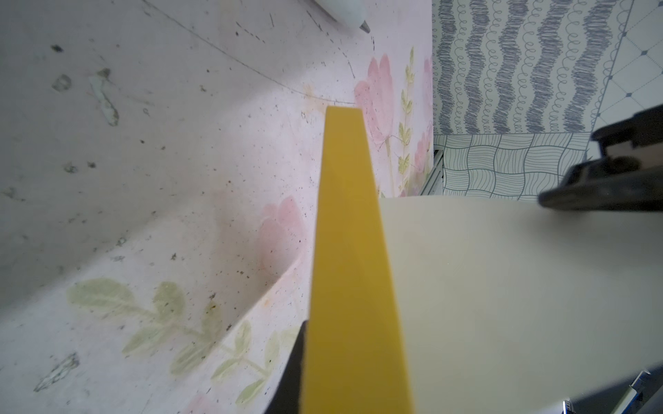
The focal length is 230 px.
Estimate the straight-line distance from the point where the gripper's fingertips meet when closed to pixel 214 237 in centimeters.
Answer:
9.2

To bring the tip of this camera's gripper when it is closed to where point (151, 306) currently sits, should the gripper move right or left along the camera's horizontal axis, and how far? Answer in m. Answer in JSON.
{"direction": "left", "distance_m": 0.093}

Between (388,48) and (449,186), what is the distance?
18.53 inches

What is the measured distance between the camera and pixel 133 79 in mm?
106

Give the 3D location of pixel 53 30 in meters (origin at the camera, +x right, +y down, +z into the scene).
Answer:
(-0.101, -0.060, 0.086)

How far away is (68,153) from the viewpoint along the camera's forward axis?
93 millimetres

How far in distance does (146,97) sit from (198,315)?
0.12m

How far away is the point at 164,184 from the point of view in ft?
0.40

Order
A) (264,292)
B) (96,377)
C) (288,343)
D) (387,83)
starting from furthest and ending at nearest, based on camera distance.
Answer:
(387,83) > (288,343) > (264,292) > (96,377)

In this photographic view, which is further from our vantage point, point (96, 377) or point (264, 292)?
point (264, 292)

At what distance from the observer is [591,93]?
1.354ft

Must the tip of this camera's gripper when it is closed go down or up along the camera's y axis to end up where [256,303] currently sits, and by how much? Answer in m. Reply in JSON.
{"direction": "down", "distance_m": 0.023}

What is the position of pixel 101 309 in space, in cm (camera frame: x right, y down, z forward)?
(-10.4, 4.7, 10.7)

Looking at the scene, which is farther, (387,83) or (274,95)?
(387,83)

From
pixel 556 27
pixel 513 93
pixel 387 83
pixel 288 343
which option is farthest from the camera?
pixel 513 93

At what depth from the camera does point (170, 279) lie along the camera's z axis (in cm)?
12.9

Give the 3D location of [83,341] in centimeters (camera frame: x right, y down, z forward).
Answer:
(-10.8, 5.8, 10.3)

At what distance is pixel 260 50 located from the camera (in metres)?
0.15

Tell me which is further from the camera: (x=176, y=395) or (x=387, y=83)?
(x=387, y=83)

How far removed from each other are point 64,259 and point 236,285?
3.45 inches

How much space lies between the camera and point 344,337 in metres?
0.03

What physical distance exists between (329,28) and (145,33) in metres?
0.15

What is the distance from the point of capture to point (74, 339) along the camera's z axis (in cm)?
10.1

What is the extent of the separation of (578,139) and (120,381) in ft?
2.34

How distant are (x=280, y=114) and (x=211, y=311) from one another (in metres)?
0.14

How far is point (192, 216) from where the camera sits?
0.13m

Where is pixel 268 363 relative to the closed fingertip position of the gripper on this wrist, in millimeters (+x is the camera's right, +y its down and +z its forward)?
(-49, 79, 103)
